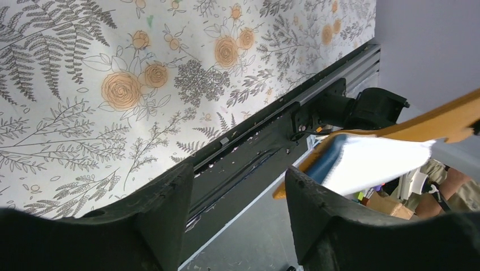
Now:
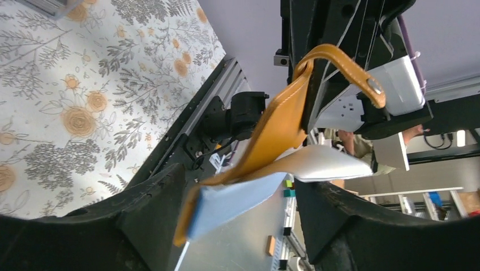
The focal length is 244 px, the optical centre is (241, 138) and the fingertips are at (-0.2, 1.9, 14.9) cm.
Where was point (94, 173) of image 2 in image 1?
[217, 103]
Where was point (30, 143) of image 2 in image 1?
[187, 55]
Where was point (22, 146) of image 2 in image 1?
[181, 56]
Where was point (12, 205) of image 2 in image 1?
[157, 102]
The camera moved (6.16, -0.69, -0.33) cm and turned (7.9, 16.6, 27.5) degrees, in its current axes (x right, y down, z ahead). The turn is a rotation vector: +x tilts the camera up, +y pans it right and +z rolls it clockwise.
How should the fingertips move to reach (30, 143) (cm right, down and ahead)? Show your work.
In image 1: (187, 55)
Lens distortion: small
With the camera's turn undone = (187, 55) rotated by (-7.9, -16.6, -27.5) degrees = (82, 137)
Shift in x = 82 - 30 = 52 px
Pixels from centre = 82 - 241 = -159 px
Depth = (focal length · move right - pixels from centre · move ahead) / shift = (244 · 6.16 - (-159) · (-0.33)) / 52 = (1503.04 - 52.47) / 52 = 1450.57 / 52 = 27.9 cm
Right of the camera ≈ -24.4 cm
Down from the camera ≈ 0.6 cm
From the fingertips = (right, down, depth) - fingertips = (-24.4, 0.6, 27.9) - (-0.2, 1.9, 14.9) = (-24.2, -1.3, 13.0) cm
Between the fingers? no
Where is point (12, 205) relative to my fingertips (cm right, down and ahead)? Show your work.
In image 1: (157, 102)
Lens distortion: small
With the camera's turn undone = (157, 102) rotated by (-7.9, -16.6, -27.5) degrees = (69, 200)
Shift in x = 69 - 12 = 57 px
Pixels from centre = 69 - 241 = -172 px
Depth = (focal length · move right - pixels from centre · move ahead) / shift = (244 · 6.16 - (-172) · (-0.33)) / 57 = (1503.04 - 56.76) / 57 = 1446.28 / 57 = 25.4 cm
Right of the camera ≈ -24.1 cm
Down from the camera ≈ 7.1 cm
From the fingertips = (right, down, depth) - fingertips = (-24.1, 7.1, 25.4) - (-0.2, 1.9, 14.9) = (-23.9, 5.2, 10.5) cm
Between the fingers? no
